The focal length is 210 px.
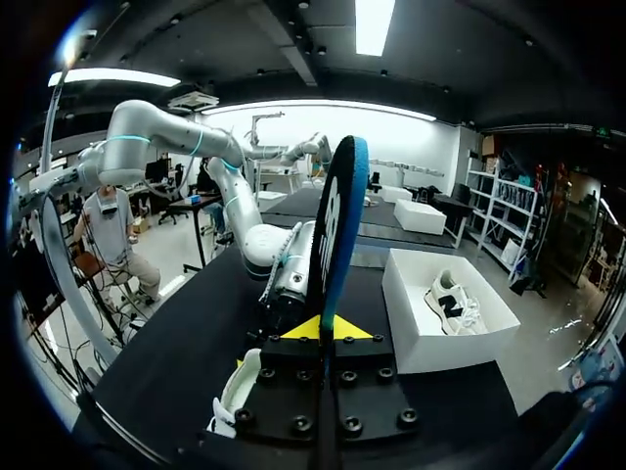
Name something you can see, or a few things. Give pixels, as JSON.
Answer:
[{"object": "insole", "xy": [335, 236]}]

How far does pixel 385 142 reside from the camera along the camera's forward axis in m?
4.008

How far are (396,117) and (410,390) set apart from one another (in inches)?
189.58

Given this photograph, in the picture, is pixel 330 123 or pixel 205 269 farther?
pixel 330 123

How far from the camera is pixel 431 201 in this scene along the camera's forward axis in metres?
3.078

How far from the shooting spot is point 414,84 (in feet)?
10.933

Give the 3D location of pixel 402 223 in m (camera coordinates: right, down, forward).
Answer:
(0.525, -0.121, 1.380)

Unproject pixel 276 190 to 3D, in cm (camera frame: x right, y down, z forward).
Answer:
(-110.5, -108.0, 421.8)

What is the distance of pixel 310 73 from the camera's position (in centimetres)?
309.5

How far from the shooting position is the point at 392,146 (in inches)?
158.11

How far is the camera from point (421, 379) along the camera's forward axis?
0.349 m

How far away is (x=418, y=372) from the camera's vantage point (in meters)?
0.364

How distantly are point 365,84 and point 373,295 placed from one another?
184.89 inches

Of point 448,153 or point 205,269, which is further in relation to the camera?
point 448,153

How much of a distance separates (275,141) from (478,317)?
486.2 centimetres

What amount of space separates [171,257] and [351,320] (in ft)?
8.542

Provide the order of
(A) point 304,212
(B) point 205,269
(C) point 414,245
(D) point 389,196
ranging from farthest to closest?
(D) point 389,196 → (A) point 304,212 → (C) point 414,245 → (B) point 205,269

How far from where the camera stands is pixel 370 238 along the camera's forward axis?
1146mm
